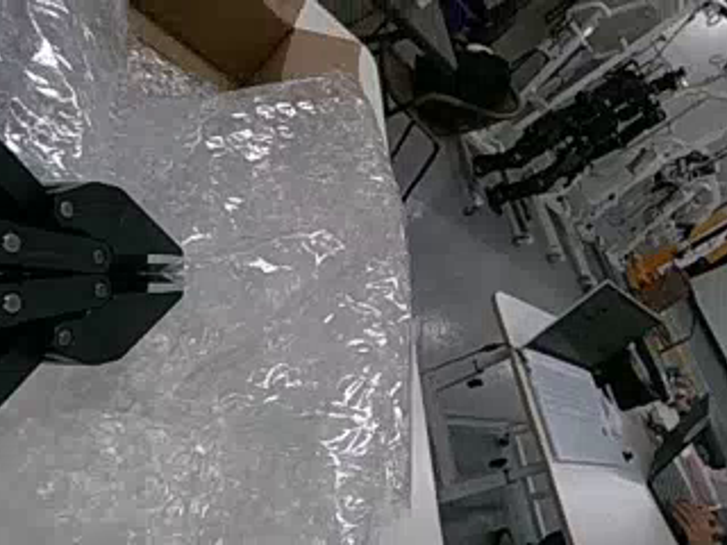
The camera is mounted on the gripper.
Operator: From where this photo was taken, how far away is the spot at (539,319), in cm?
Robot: 124.0 cm
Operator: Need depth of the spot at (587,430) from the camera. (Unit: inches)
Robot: 43.7 in
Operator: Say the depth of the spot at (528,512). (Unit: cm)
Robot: 200.5 cm
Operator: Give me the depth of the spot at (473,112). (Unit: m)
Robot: 2.004 m
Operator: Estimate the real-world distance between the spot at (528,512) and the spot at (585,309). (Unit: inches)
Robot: 53.0 in
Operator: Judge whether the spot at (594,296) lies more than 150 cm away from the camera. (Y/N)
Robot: N
